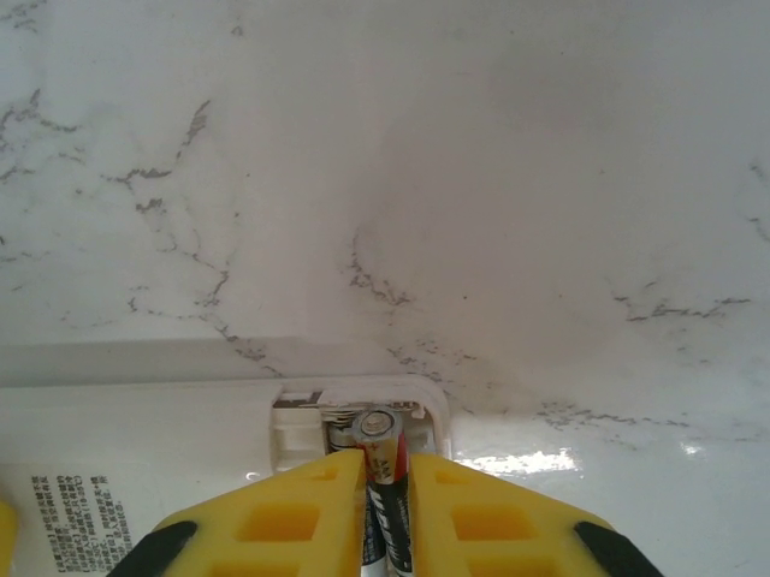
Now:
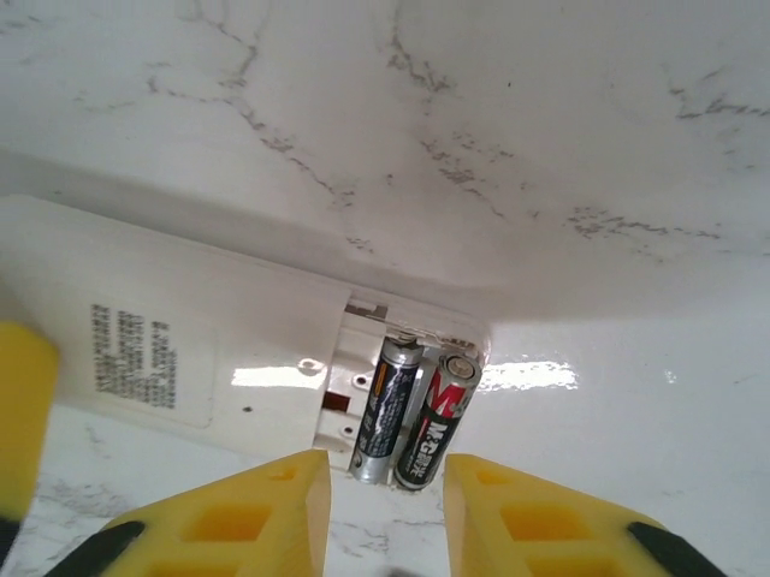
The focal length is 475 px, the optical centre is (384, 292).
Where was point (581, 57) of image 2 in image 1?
[528, 272]
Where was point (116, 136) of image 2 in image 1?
[97, 349]
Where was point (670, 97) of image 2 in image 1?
[616, 304]
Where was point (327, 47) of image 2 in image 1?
[293, 270]
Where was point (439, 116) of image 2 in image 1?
[402, 326]
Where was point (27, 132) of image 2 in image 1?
[14, 348]
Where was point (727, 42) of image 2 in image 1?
[658, 258]
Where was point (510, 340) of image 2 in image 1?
hidden
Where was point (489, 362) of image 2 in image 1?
hidden
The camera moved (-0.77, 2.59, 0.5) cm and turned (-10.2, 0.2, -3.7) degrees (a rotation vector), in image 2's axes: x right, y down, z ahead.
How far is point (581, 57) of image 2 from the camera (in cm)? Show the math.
In image 1: (528, 272)
Lens distortion: small
With the camera's turn undone = (528, 272) rotated by (10.2, -0.2, 3.7) degrees = (533, 195)
Parallax in y = 195 − 57 = 138 px
Pixels from centre = 195 − 292 = -97 px
Depth = (focal length × move down − pixels from centre × move ahead) ÷ parallax = (475 × 2.59 − (-97) × 0.5) ÷ 138 = (1230.25 − (-48.5)) ÷ 138 = 1278.75 ÷ 138 = 9.3 cm
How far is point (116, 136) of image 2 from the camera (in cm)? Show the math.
In image 1: (97, 349)
Lens distortion: small
With the camera's turn undone = (97, 349) rotated by (10.2, -0.2, 3.7) degrees = (95, 246)
Parallax in y = 246 − 136 = 110 px
Pixels from centre = 246 − 292 = -46 px
Depth = (focal length × move down − pixels from centre × move ahead) ÷ parallax = (475 × 2.59 − (-46) × 0.5) ÷ 110 = (1230.25 − (-23)) ÷ 110 = 1253.25 ÷ 110 = 11.4 cm
